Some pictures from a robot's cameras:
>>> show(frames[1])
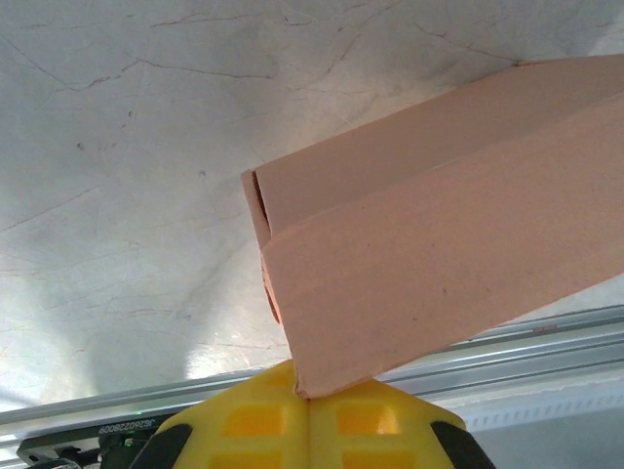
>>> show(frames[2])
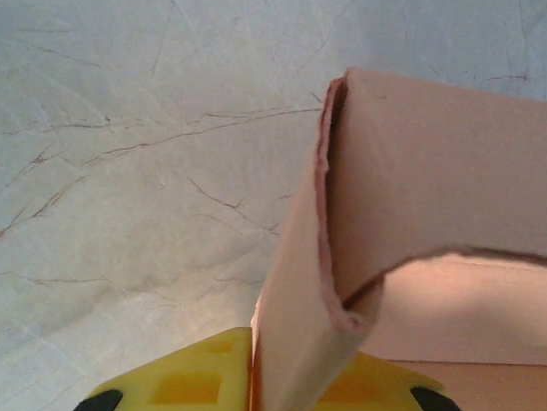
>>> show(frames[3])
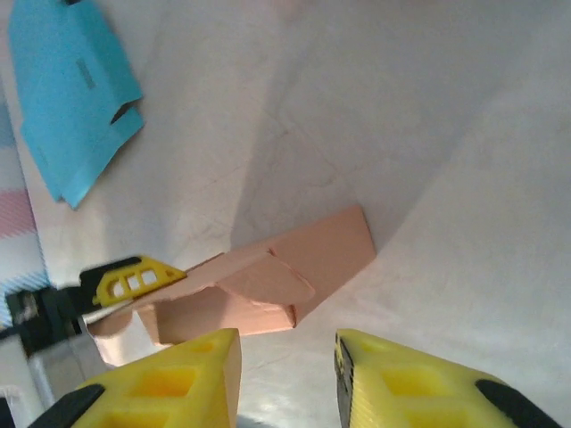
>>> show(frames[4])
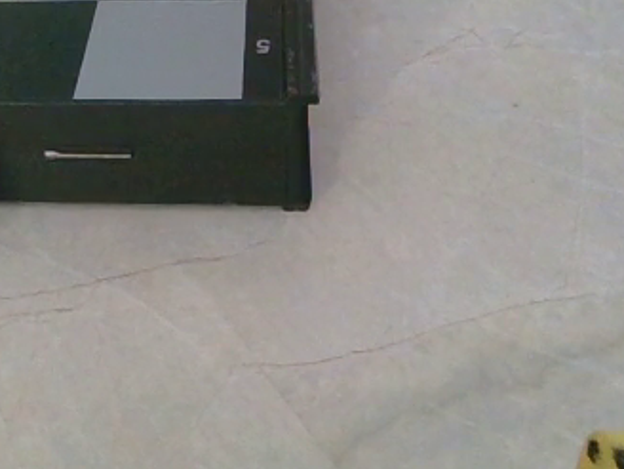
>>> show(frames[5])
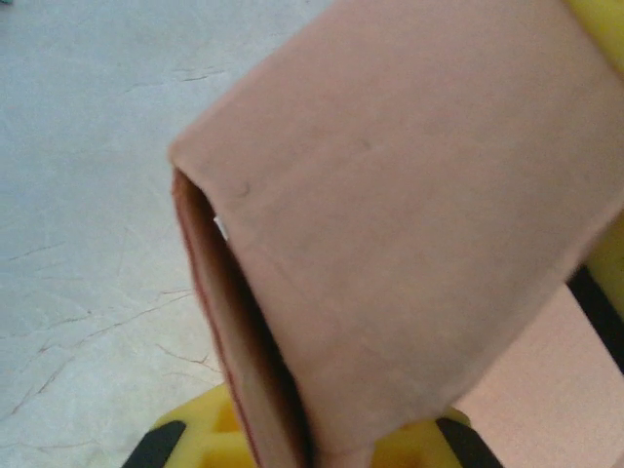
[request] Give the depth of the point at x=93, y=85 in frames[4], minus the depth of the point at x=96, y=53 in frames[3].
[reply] -8.0 inches
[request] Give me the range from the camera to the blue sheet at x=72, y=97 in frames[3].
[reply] about 16.8 inches
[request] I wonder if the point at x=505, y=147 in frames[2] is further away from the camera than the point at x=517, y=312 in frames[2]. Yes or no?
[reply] no
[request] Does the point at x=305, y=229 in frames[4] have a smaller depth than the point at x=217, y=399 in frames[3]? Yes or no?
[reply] no
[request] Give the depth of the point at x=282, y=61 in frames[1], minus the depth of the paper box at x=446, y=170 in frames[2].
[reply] 4.9 inches
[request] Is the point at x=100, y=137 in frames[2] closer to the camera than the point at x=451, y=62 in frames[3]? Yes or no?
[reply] yes
